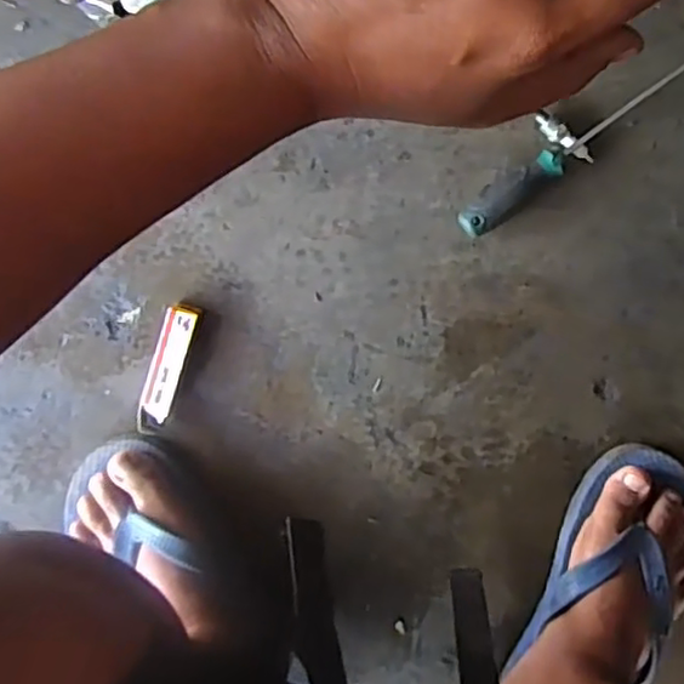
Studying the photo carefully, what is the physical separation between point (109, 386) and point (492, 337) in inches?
11.95

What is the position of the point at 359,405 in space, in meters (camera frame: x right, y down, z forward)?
(0.015, 0.047, 0.603)

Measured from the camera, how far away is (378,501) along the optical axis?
618 mm

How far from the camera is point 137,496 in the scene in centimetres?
58.8

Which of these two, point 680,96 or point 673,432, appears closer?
point 680,96

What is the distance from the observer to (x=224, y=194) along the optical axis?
1.887 ft

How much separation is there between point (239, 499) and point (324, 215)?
0.232 meters

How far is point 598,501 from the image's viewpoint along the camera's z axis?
0.588 meters

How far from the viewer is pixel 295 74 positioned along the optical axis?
22.1 centimetres

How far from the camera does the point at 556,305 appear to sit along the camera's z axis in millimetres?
581

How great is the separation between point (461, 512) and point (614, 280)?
8.70 inches

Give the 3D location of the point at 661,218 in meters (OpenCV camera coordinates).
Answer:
(0.251, -0.097, 0.565)

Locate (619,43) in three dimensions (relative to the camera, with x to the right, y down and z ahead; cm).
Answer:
(9.7, -10.4, 24.4)

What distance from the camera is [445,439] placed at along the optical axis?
60.7 centimetres

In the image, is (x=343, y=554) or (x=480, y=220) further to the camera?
(x=343, y=554)

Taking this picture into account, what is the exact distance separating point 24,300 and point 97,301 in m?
0.360

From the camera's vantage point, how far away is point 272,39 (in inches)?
8.49

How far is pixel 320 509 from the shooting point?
61.7 cm

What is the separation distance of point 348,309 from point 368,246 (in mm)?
52

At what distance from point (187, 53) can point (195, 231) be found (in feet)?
1.217
